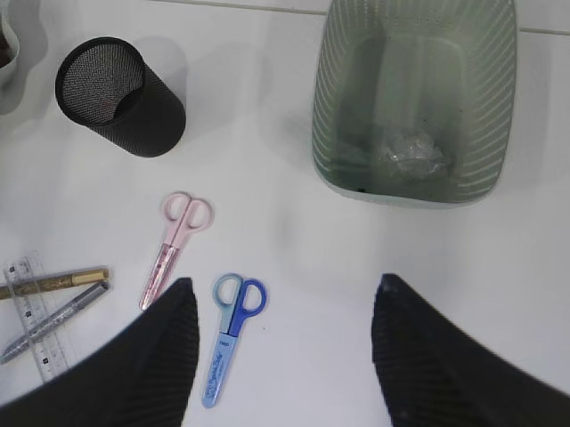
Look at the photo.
Q: Give me the depth of the surface at (299, 351). Roughly is fine.
A: About 42 cm.
Q: I need to know which is nearer the camera, the surface at (79, 347) or the surface at (186, 344).
A: The surface at (186, 344) sits closer.
Q: How far is the surface at (540, 65) from me, looking through this camera? Roughly is fine.
A: About 43 cm from the camera.
Q: How far back from the lens is the surface at (354, 401)? Roughly is fine.
A: Its depth is about 40 cm.
Q: What's the depth to the surface at (237, 385)? Roughly is fine.
A: Maybe 42 cm.
Q: Need depth of the surface at (230, 340) from the camera. Roughly is fine.
A: Its depth is about 42 cm.
Q: I'd like to know the distance between the surface at (354, 401) and the surface at (186, 344). Roughly is fine.
A: Looks like 34 cm.
